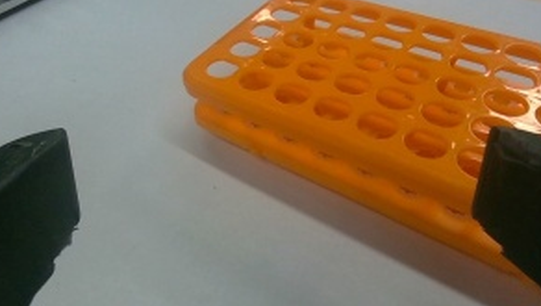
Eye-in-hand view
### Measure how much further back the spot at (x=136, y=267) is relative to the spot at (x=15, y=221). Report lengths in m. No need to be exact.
0.13

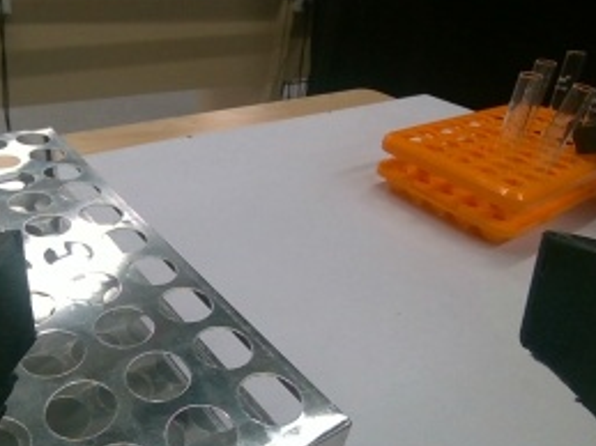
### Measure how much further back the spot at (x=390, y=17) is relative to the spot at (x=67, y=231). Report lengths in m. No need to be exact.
1.28

